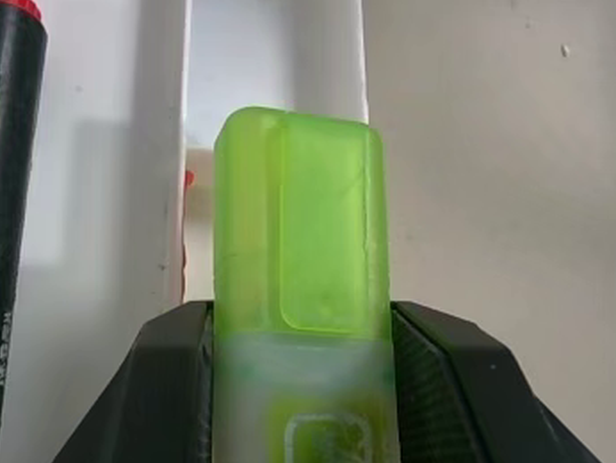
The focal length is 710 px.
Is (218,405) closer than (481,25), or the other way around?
(218,405)

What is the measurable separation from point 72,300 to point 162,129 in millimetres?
39

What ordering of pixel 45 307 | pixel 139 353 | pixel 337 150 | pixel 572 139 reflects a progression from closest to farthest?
pixel 139 353 < pixel 337 150 < pixel 45 307 < pixel 572 139

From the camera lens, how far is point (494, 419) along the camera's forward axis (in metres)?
0.068

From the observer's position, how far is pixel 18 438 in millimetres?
114

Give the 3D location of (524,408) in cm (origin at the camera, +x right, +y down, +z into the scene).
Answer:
(2.1, 1.8, 7.0)

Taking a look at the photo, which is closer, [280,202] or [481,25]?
[280,202]

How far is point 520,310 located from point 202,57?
0.086 metres

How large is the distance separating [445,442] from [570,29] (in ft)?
0.471

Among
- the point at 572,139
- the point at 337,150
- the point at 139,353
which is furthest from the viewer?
the point at 572,139

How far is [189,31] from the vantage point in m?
0.143

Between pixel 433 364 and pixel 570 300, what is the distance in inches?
3.59

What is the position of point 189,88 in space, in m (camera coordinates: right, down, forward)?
(-0.024, -0.029, 0.144)

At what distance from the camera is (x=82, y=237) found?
12.8cm

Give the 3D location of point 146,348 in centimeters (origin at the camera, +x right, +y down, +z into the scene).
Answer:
(-1.8, 1.3, 7.9)

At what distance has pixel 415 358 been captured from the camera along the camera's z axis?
0.275ft

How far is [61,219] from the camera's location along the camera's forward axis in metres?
0.128

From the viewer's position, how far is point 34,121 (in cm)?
12.9

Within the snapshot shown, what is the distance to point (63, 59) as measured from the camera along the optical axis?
0.451 ft

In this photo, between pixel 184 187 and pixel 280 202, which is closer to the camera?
pixel 280 202

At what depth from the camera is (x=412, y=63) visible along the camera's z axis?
0.543 ft

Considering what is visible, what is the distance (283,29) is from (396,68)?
2.7 centimetres

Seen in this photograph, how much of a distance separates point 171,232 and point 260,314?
0.047 metres
